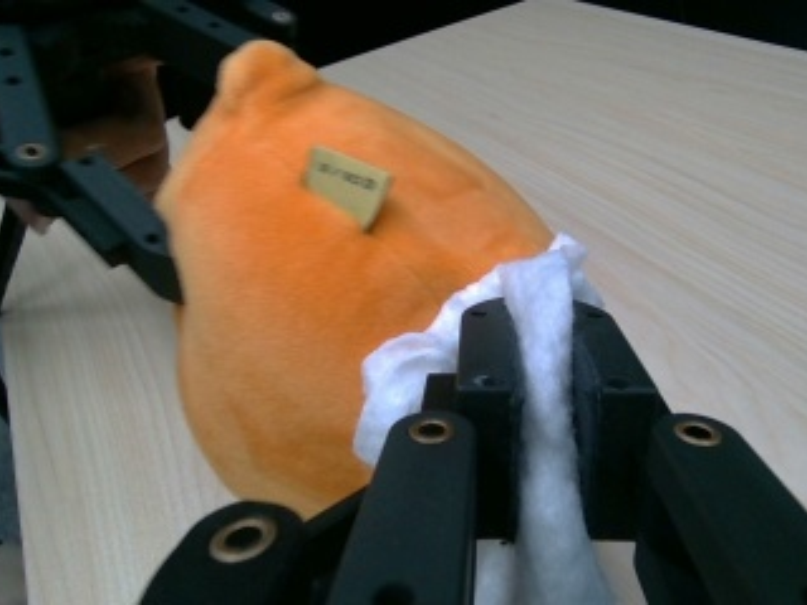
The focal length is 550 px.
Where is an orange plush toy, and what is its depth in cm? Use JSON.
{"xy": [313, 278], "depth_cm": 13.1}
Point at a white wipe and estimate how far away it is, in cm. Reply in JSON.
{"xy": [540, 570], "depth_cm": 7.4}
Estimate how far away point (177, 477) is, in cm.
21.6
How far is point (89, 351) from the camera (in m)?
0.277
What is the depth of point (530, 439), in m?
0.083
